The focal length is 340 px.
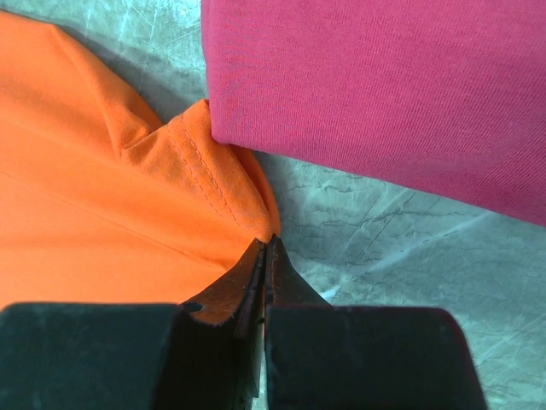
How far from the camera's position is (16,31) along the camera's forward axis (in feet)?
0.492

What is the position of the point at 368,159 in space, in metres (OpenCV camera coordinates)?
(0.027, -0.013, 0.102)

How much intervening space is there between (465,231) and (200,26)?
0.126 m

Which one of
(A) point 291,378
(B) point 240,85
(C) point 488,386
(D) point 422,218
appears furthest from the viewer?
(C) point 488,386

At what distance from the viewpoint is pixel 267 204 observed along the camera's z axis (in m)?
0.142

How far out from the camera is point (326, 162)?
11.1cm

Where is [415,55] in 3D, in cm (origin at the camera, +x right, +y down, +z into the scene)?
(3.2, -3.5, 7.9)

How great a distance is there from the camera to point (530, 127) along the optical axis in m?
0.078

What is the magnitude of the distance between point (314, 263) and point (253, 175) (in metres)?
0.050

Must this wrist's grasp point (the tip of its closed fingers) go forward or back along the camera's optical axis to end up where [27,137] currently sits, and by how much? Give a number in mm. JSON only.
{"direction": "forward", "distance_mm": 27}

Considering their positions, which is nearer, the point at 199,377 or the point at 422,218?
the point at 199,377

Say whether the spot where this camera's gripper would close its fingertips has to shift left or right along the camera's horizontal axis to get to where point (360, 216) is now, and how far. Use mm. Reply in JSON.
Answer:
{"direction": "right", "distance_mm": 38}

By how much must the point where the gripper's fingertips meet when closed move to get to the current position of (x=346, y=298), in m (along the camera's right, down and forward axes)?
(0.037, 0.026, 0.007)

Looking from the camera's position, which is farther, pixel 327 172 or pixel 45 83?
pixel 45 83

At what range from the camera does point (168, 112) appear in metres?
0.146

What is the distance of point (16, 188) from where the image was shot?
0.655 feet

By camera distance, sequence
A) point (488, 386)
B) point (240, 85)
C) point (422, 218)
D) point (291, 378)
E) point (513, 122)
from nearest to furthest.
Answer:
point (291, 378), point (513, 122), point (240, 85), point (422, 218), point (488, 386)

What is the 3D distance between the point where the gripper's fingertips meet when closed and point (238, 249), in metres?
0.017

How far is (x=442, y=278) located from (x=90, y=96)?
0.169 m

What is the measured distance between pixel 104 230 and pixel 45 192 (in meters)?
0.042

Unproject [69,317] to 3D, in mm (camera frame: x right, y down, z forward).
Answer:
(-21, 11, 33)

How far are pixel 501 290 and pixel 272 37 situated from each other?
12.5 centimetres

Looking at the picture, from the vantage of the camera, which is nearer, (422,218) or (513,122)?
(513,122)

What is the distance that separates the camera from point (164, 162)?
0.127 m

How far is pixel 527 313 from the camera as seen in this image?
12.9cm

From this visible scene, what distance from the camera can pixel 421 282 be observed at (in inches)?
5.48
